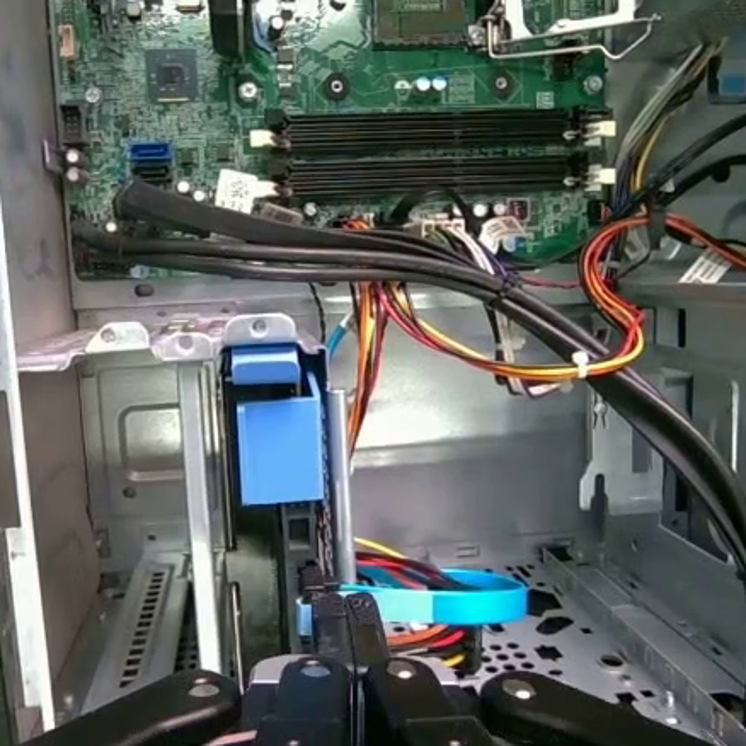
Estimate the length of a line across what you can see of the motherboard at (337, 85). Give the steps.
Physical span: about 23.6 cm
Endpoints: (58, 60), (596, 109)
Span in the image = sqrt((596 - 58)^2 + (109 - 60)^2) = 540 px
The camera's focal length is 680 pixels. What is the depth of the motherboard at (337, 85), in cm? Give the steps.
Distance = focal length * physical span / span in the image = 680 * 23.6 / 540 = 29.7 cm
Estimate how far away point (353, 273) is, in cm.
23.9
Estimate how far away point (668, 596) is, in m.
0.29
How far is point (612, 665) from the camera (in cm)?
24.8
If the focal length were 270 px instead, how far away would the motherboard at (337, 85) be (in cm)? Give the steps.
Distance = focal length * physical span / span in the image = 270 * 23.6 / 540 = 11.8 cm
